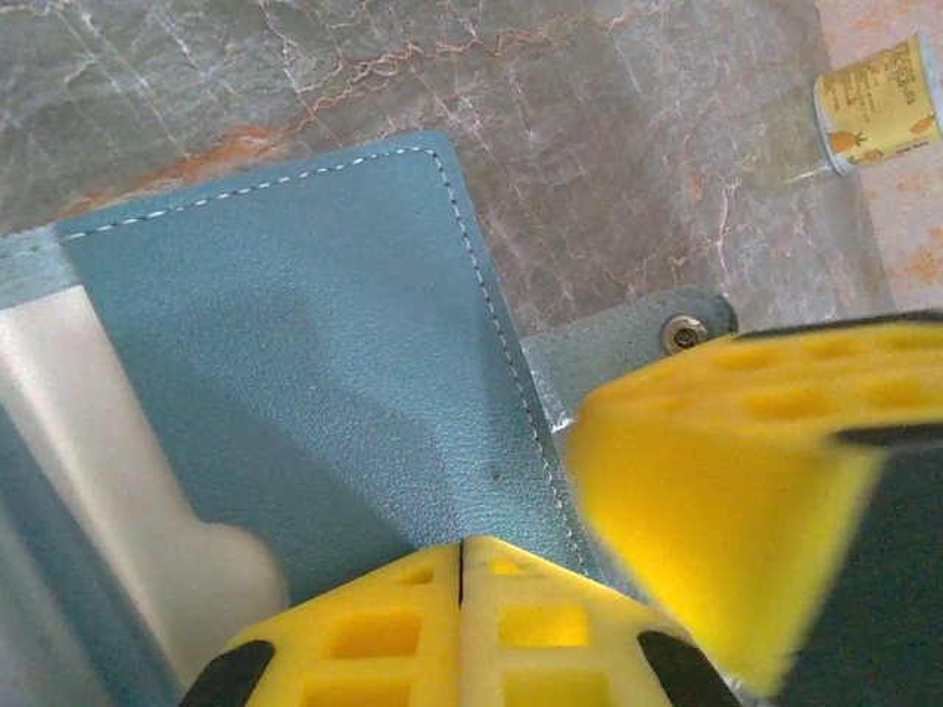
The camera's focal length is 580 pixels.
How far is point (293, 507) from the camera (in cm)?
8.4
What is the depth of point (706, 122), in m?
0.259
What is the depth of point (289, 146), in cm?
11.1
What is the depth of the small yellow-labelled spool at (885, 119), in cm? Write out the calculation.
True size ≈ 6.9 cm
Edges: (864, 59), (898, 155)
Apparent size = √((898 − 864)² + (155 − 59)²) = 102 px
Depth = focal length × true size ÷ apparent size = 580 × 6.9 ÷ 102 = 39.2 cm
